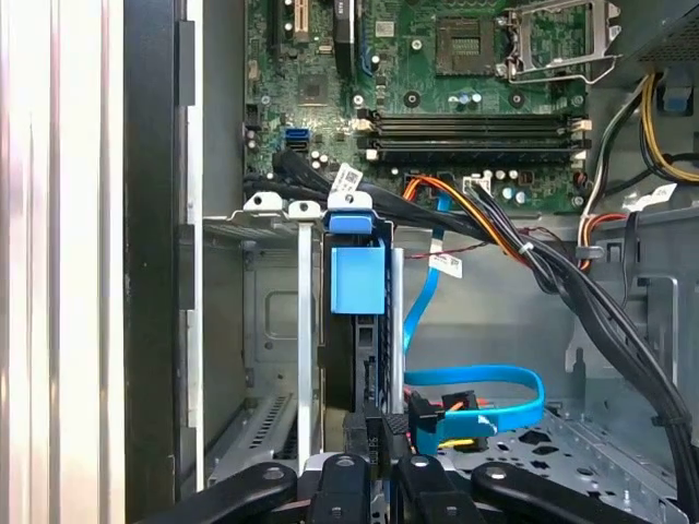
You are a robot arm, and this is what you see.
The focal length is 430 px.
At what distance from the camera does the point at column 476, row 70 appear? Reply in plain English.

By my estimate, the point at column 476, row 70 is 30.9 centimetres from the camera.

Distance of the point at column 351, row 150 from the lens? Reply in plain English.

The point at column 351, row 150 lies at roughly 31.1 centimetres from the camera.

Please report the distance between the lens and the point at column 582, row 59. Reply in plain English.

From where the picture was taken, the point at column 582, row 59 is about 28.7 centimetres away.

How far is the point at column 108, row 82 from where the picture was taken? Reply in plain English.

The point at column 108, row 82 lies at roughly 33.5 centimetres from the camera.

Compare the depth of the point at column 603, row 59 and the point at column 307, row 497; which is closer to the camera? Reply in plain English.

From the camera's viewpoint, the closer of the point at column 603, row 59 and the point at column 307, row 497 is the point at column 307, row 497.

At what distance from the camera does the point at column 244, row 100 appear? Reply in plain English.

The distance from the camera to the point at column 244, row 100 is 30.6 centimetres.

